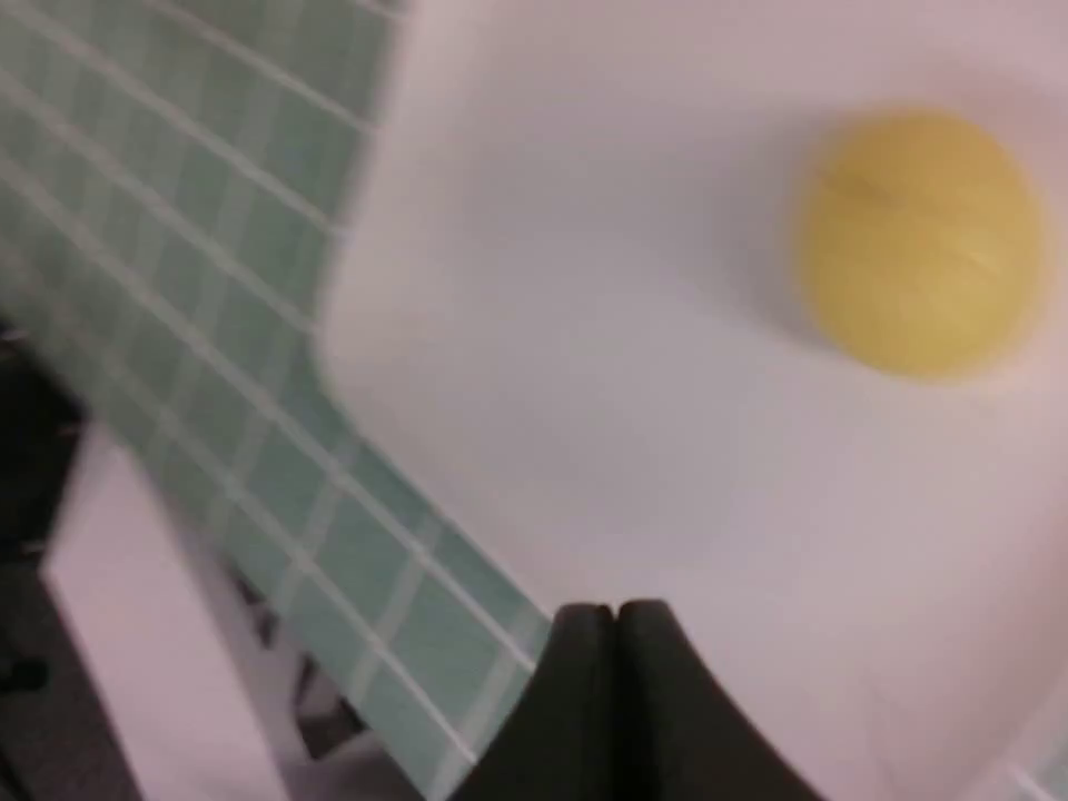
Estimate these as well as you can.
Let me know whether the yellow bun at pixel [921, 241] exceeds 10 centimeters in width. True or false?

false

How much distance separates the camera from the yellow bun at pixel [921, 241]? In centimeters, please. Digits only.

22.3

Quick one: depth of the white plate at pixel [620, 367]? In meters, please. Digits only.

0.317

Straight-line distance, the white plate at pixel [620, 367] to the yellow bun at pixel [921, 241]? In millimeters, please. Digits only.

114

